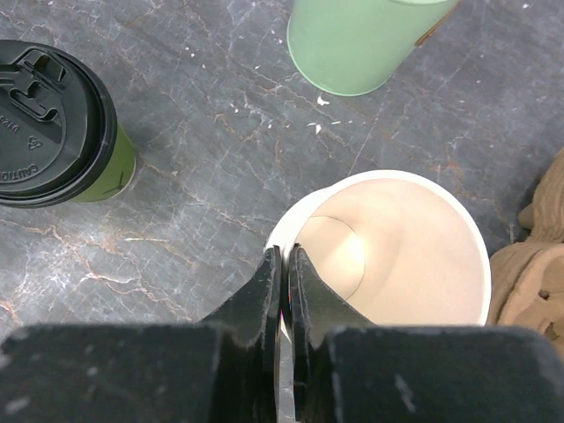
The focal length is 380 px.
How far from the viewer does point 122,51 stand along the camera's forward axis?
0.323 metres

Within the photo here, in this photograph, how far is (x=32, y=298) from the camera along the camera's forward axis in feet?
0.983

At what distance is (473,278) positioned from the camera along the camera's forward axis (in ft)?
0.512

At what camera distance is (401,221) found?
0.179 metres

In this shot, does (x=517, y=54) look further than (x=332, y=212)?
Yes

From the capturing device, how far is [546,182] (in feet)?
0.993

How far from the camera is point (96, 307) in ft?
0.998

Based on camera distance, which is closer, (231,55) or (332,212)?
(332,212)

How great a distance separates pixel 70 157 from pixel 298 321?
0.169 metres

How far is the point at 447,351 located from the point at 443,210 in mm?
138

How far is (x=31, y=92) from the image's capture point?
0.200m

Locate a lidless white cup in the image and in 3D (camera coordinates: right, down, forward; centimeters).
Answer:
(394, 247), at (5.7, 1.8, 19.1)

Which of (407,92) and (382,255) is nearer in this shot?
(382,255)

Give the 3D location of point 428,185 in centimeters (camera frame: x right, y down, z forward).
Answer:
(6.0, -1.1, 15.3)

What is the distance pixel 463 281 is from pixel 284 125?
8.50 inches

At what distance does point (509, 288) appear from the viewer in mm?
261

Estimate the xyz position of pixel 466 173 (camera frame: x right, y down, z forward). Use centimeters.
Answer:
(17.2, -3.6, 34.8)
